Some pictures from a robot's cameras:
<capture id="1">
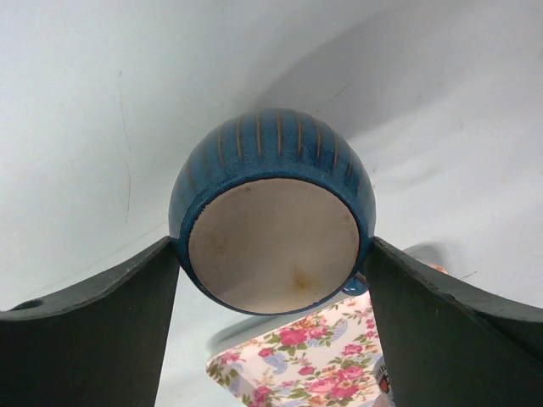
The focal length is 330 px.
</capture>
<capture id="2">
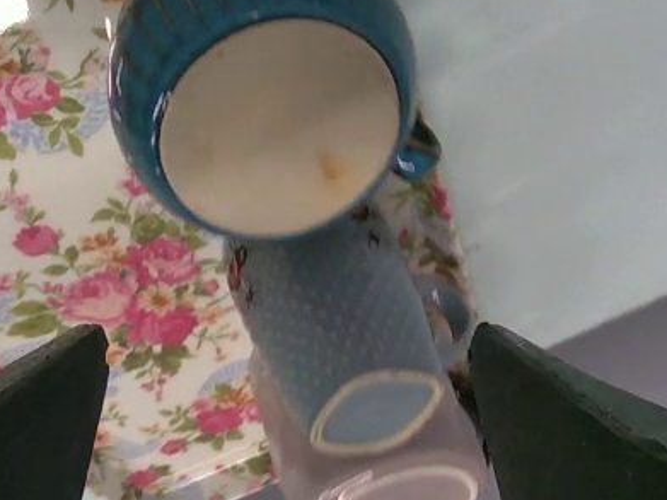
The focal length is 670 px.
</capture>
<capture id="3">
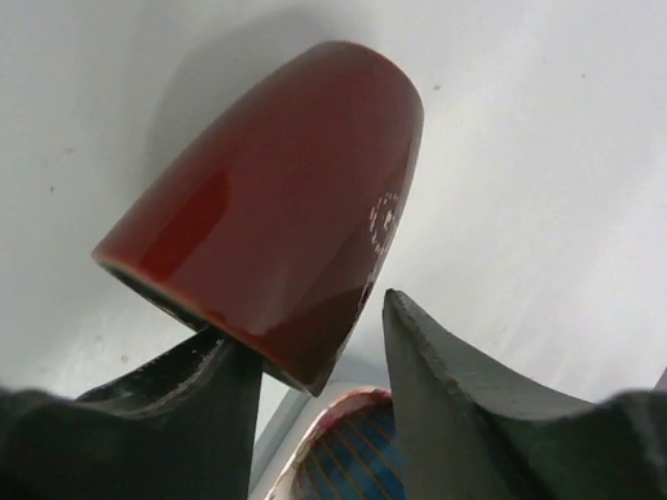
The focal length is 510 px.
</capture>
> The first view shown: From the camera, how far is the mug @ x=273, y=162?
roughly 10.4 centimeters
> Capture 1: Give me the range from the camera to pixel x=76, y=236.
roughly 20.6 centimeters
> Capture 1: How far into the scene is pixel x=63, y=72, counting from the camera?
roughly 15.6 centimeters
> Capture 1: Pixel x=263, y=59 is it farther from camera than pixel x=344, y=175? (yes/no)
yes
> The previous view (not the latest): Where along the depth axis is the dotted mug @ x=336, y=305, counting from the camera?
roughly 21.4 centimeters
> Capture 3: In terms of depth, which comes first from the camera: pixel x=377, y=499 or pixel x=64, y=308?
pixel x=377, y=499
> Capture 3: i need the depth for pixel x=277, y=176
roughly 11.5 centimeters
